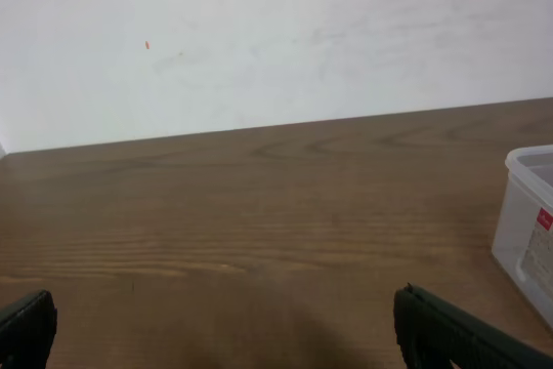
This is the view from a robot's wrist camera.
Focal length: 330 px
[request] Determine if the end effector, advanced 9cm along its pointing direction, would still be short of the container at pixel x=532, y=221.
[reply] yes
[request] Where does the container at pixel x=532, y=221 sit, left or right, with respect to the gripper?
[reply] right
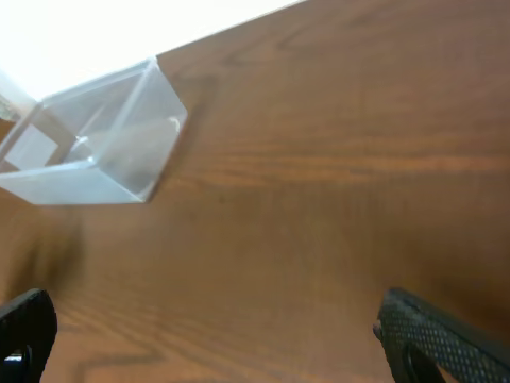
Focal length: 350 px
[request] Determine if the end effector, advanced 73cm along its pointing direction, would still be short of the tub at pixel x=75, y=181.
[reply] no
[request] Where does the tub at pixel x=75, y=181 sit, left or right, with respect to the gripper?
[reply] left
